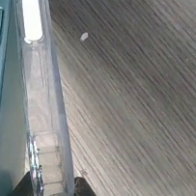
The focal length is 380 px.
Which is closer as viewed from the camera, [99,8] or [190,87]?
[190,87]

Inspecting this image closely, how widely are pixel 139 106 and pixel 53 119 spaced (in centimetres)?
9.3

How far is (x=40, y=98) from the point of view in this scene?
0.102 metres

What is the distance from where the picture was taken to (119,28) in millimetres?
194

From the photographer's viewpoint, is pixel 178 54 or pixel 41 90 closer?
pixel 41 90

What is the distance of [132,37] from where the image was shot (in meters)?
0.189

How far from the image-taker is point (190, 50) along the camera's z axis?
17.3cm

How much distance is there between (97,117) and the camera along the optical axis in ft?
0.664

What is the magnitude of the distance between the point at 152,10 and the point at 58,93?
0.096 m

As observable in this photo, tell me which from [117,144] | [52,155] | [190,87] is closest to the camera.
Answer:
[52,155]

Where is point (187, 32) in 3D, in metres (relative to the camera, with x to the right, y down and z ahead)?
(0.039, -0.028, 0.173)

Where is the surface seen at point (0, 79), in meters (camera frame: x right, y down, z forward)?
(-0.027, -0.005, 0.104)

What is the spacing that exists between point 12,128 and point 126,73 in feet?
0.305

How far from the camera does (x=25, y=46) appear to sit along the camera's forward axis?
4.32 inches

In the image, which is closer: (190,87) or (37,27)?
(37,27)

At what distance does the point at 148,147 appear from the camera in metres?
0.184

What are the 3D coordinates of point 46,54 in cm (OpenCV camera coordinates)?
(-1.5, -1.2, 10.9)

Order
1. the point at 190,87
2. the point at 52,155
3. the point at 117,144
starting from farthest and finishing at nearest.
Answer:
the point at 117,144 → the point at 190,87 → the point at 52,155

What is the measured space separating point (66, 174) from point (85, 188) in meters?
0.026

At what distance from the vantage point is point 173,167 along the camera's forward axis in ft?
0.580

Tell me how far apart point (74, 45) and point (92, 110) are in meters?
0.037

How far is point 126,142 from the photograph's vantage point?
192 mm
